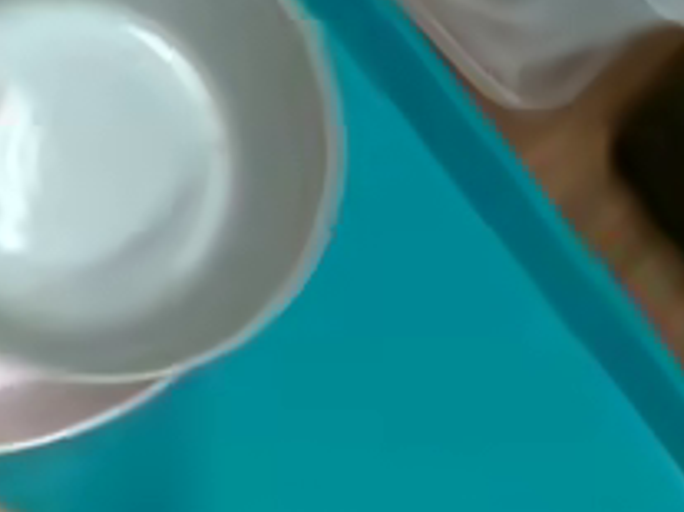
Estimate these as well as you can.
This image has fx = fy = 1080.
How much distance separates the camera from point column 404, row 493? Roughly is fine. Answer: Around 13 inches.
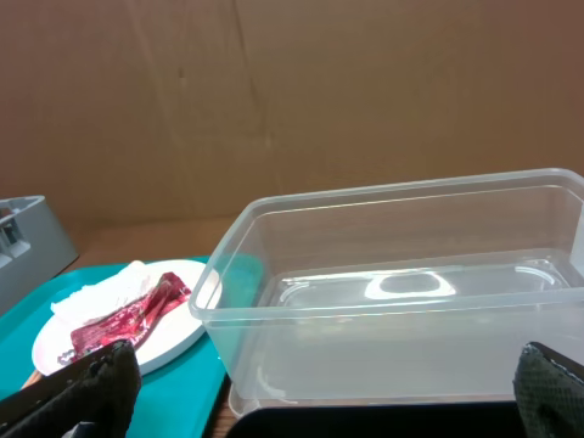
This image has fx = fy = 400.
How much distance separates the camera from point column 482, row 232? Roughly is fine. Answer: Around 16 inches.
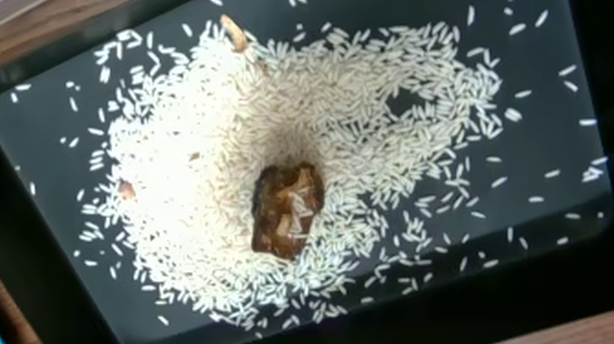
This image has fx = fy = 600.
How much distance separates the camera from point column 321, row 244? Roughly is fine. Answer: Around 11 inches.
